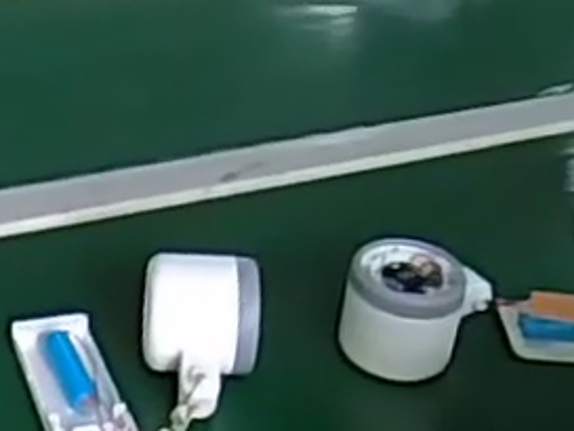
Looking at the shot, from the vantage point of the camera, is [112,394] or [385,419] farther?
[385,419]

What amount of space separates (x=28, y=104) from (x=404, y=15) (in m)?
0.462

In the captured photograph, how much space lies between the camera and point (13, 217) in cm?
73.6

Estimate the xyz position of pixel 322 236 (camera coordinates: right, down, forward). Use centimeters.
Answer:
(2.2, 1.3, 80.2)

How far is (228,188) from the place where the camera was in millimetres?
793

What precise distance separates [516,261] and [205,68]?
0.293 meters

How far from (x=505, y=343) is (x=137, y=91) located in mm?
347

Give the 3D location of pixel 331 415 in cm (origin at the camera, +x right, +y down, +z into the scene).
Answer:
(2.2, 10.3, 67.9)

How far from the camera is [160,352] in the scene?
627 mm

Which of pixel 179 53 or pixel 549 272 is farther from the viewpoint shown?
pixel 179 53

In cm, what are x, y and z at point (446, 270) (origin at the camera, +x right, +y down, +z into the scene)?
(8.1, 2.8, 67.4)

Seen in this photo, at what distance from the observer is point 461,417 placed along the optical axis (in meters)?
0.688

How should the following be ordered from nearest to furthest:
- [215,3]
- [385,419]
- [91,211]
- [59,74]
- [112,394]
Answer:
[112,394], [385,419], [91,211], [59,74], [215,3]

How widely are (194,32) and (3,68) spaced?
18.1cm

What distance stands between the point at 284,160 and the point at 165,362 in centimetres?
24.0

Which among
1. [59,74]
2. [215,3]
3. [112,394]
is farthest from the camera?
[215,3]

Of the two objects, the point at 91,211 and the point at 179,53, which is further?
the point at 179,53

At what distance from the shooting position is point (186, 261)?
0.640 metres

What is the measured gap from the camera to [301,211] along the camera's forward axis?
0.809m

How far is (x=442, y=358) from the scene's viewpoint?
676 millimetres

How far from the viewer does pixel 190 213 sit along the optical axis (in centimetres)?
76.7

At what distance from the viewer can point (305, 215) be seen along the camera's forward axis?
80.8 centimetres

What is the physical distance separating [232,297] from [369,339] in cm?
7.9
